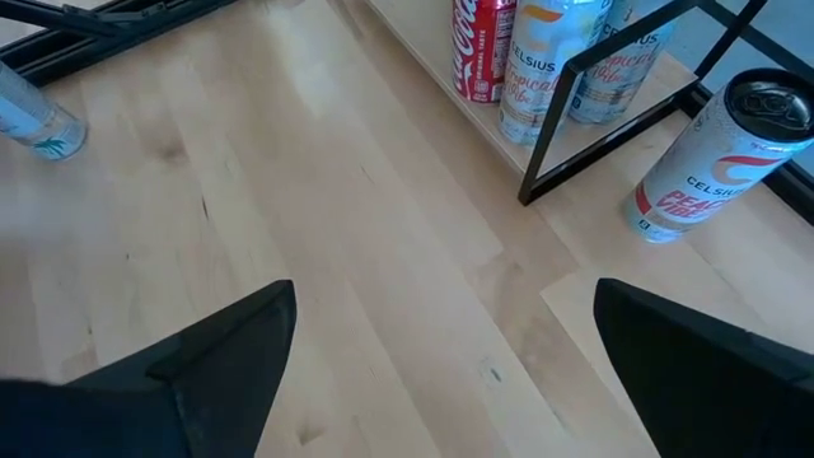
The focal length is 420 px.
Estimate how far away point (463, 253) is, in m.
0.39
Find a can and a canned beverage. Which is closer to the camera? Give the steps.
Can: at (471, 20), depth ≈ 31.2 cm
Canned beverage: at (751, 129), depth ≈ 23.8 cm
Depths: 23.8 < 31.2
Closer: canned beverage
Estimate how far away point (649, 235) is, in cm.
36.5
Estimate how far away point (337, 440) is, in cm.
33.3
